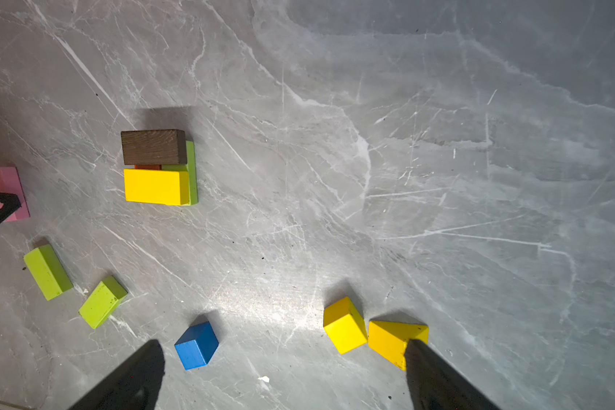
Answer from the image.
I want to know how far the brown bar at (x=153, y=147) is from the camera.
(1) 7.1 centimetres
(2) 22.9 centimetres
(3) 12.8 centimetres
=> (2) 22.9 centimetres
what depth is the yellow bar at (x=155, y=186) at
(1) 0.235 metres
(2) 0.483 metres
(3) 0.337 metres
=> (1) 0.235 metres
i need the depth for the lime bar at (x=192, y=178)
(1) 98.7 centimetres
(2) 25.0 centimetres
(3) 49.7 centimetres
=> (2) 25.0 centimetres
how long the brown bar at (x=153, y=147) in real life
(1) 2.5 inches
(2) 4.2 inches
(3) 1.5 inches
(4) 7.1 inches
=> (1) 2.5 inches
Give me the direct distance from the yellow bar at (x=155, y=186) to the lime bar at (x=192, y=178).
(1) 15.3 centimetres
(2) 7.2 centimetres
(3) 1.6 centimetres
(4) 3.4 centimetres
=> (4) 3.4 centimetres
